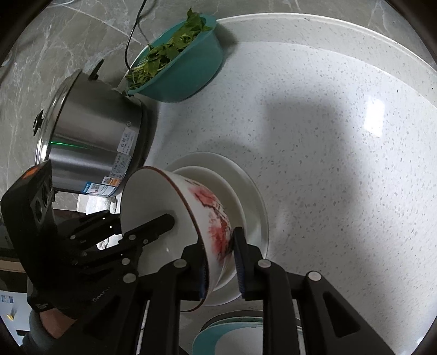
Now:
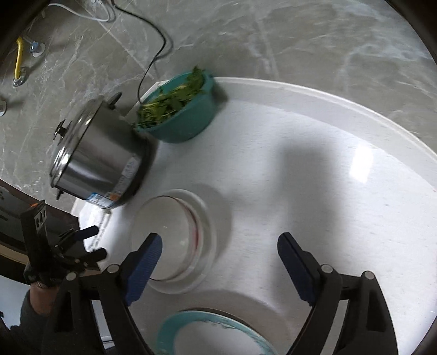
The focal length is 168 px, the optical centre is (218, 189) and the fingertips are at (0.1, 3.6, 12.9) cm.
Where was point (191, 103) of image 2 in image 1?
[189, 46]
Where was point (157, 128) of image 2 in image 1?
[150, 84]
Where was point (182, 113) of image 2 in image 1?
[179, 59]
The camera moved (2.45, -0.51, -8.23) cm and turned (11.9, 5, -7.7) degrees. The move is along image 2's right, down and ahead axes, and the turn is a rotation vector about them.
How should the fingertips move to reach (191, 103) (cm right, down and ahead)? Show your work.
In image 1: (189, 46)
Lens distortion: too large to triangulate
Depth ≈ 27.5 cm
Right of the camera ≈ -5.1 cm
Down from the camera ≈ -15.6 cm
Offset = (right, down, depth) - fingertips = (-5.1, -15.6, 27.5) - (0.1, 3.6, 12.9) = (-5.2, -19.2, 14.6) cm
If I closed now, would that point be between the fingertips? no
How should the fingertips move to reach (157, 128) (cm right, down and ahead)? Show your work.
In image 1: (150, 84)
Lens distortion: too large to triangulate
Depth ≈ 29.6 cm
Right of the camera ≈ -12.0 cm
Down from the camera ≈ -11.7 cm
Offset = (right, down, depth) - fingertips = (-12.0, -11.7, 29.6) - (0.1, 3.6, 12.9) = (-12.1, -15.3, 16.7) cm
If I closed now, would that point be between the fingertips? no
